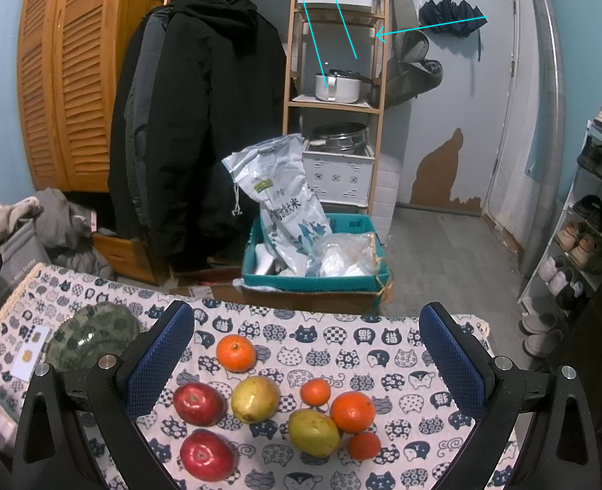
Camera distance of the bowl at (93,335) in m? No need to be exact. It's roughly 0.42 m from the lens.
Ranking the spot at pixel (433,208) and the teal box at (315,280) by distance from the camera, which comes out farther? I think the spot at pixel (433,208).
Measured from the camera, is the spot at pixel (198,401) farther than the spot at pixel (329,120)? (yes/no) no
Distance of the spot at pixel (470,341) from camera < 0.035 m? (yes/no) no
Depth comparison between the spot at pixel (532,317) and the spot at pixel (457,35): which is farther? The spot at pixel (457,35) is the farther one.
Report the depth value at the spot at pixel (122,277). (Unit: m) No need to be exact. Maybe 1.02 m.
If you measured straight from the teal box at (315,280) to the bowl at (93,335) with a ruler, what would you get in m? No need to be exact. 0.51 m
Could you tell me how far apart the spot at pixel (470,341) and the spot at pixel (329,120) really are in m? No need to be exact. Roughly 1.03 m.
